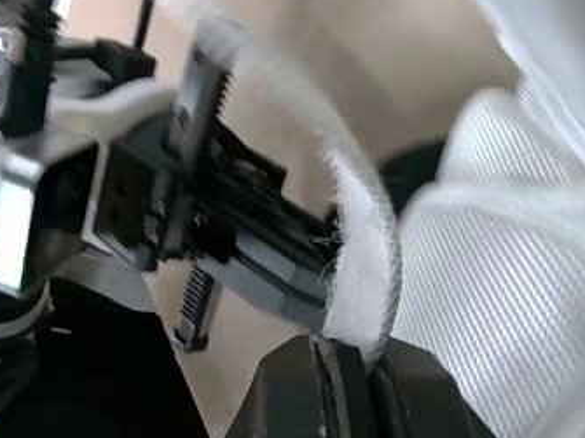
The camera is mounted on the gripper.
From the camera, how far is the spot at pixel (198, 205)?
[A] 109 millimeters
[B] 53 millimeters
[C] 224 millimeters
[C] 224 millimeters
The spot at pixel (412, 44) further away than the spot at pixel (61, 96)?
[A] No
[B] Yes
[B] Yes
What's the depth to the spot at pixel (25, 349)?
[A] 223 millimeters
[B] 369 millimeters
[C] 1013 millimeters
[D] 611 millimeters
[B] 369 millimeters
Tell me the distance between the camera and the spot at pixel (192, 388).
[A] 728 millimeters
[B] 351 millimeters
[B] 351 millimeters
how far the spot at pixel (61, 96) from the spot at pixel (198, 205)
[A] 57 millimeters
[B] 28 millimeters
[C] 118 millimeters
[A] 57 millimeters
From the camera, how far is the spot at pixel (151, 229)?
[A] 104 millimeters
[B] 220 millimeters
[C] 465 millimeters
[B] 220 millimeters
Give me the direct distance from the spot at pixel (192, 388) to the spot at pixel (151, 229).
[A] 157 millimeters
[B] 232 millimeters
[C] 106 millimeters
[A] 157 millimeters
